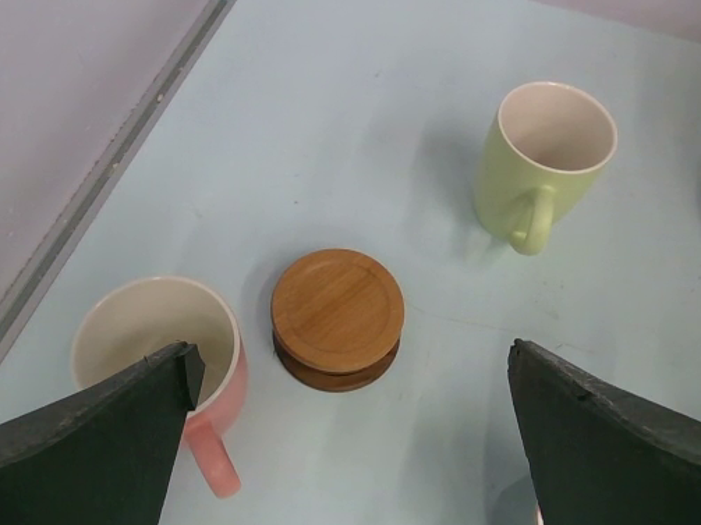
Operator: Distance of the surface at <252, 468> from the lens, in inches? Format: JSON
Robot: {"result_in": 13.4}
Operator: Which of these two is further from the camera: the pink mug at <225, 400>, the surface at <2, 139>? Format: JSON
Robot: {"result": "surface at <2, 139>"}
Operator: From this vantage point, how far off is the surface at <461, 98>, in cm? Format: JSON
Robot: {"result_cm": 51.9}
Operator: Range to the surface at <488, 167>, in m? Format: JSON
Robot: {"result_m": 0.396}
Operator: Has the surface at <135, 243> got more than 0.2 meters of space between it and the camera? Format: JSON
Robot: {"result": true}
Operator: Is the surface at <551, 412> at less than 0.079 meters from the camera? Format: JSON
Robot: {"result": false}
